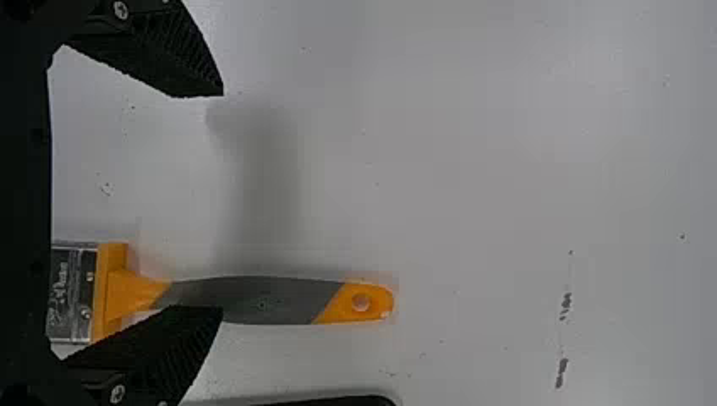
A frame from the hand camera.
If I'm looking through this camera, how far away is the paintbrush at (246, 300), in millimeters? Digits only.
178
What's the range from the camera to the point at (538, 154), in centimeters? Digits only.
20.2
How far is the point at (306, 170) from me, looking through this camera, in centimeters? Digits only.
19.4
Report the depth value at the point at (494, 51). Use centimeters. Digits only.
20.2
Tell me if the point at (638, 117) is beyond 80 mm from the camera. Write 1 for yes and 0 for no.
1
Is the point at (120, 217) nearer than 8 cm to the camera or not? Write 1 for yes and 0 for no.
0
